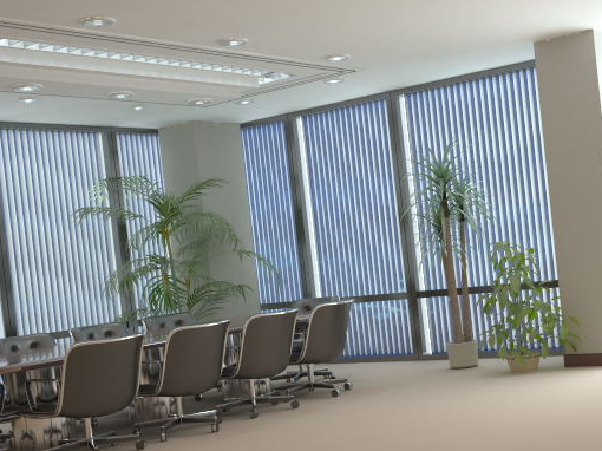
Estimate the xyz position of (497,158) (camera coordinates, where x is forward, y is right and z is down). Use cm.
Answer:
(1102, 210, -71)

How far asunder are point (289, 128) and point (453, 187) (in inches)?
93.0

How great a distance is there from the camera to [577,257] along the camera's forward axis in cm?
940

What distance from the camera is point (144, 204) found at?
1285 cm

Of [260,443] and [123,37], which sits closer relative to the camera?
[260,443]

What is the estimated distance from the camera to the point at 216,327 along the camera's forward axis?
26.7ft

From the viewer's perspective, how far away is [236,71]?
9787 mm

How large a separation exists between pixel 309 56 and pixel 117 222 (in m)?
4.00

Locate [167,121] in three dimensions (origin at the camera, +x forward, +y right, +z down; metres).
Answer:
(12.35, -1.54, -1.20)

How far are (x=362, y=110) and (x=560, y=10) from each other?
399cm

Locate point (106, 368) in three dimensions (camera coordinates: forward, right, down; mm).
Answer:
(7409, -1351, 1008)

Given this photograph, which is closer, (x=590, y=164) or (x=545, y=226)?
(x=590, y=164)

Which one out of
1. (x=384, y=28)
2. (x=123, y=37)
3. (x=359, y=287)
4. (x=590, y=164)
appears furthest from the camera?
(x=359, y=287)

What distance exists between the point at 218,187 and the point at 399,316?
253 cm

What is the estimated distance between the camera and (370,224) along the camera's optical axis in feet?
39.5

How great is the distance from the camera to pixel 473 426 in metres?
6.94

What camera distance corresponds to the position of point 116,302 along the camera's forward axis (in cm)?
1229

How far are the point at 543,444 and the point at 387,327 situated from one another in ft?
19.7

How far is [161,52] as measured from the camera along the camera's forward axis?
28.2 ft

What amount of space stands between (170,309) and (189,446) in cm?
549

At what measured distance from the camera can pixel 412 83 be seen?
1130cm

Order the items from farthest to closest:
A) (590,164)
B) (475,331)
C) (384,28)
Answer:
1. (475,331)
2. (590,164)
3. (384,28)

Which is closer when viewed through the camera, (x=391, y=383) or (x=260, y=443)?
(x=260, y=443)
